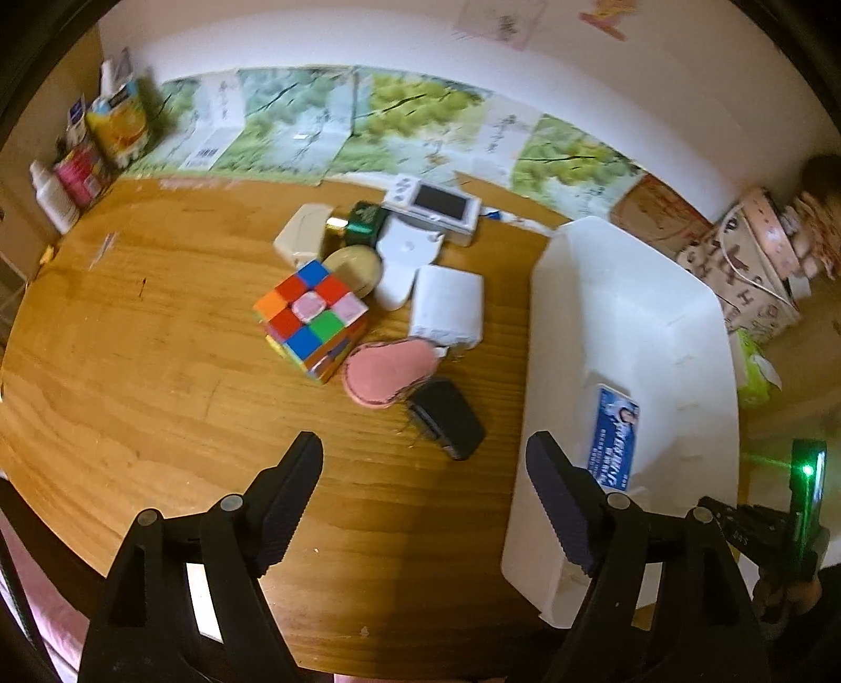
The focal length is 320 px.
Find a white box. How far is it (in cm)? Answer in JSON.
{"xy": [447, 304], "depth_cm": 24.6}
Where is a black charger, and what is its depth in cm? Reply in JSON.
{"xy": [447, 417], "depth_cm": 22.2}
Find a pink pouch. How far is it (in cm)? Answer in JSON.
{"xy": [389, 370], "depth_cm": 23.3}
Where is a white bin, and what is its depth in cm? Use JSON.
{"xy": [631, 326], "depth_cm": 32.0}
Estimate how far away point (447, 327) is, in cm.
24.0
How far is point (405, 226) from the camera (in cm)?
27.7
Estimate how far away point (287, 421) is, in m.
0.222
